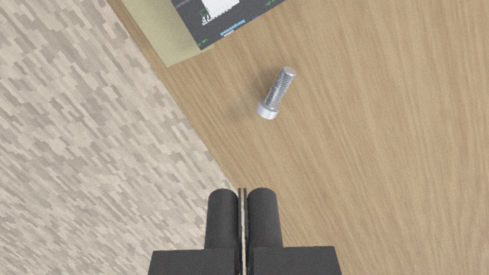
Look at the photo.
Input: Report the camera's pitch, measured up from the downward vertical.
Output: approximately 40°
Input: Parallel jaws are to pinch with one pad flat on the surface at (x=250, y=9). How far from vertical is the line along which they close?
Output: approximately 20°
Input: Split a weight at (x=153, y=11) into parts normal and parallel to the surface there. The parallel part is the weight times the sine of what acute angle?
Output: approximately 0°
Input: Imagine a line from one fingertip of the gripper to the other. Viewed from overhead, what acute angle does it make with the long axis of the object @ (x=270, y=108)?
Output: approximately 66°
